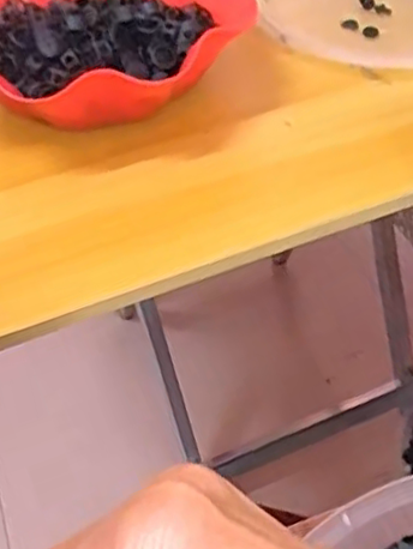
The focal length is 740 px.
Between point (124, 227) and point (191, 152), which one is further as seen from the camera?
point (191, 152)

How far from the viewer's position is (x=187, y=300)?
1.173 meters

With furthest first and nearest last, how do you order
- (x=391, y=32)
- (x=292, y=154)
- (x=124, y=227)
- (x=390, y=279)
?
(x=390, y=279), (x=391, y=32), (x=292, y=154), (x=124, y=227)

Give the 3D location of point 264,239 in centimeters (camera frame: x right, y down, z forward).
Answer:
(3.4, -2.1, 43.8)

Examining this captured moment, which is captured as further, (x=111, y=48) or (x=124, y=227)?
(x=111, y=48)

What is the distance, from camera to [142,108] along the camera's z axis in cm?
49.4

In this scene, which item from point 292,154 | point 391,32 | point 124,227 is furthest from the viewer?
point 391,32

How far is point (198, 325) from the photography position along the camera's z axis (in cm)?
117.6

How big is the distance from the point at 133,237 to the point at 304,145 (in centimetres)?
13.7

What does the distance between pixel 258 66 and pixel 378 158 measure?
0.131 m

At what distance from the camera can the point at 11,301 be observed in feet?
1.327

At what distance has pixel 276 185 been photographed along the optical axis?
465 millimetres

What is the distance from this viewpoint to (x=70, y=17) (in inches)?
20.22

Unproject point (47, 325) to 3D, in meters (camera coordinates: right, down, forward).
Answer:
(-0.087, 0.028, 0.403)

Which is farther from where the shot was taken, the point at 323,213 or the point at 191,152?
the point at 191,152

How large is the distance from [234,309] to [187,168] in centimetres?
70.9

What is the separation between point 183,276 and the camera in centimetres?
42.1

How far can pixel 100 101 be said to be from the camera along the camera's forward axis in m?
0.465

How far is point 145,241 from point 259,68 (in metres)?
0.193

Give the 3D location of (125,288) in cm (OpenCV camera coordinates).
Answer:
(-4.5, 0.8, 41.0)

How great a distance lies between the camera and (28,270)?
0.425 metres

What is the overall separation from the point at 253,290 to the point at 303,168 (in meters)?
0.705

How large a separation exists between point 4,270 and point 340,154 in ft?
0.738
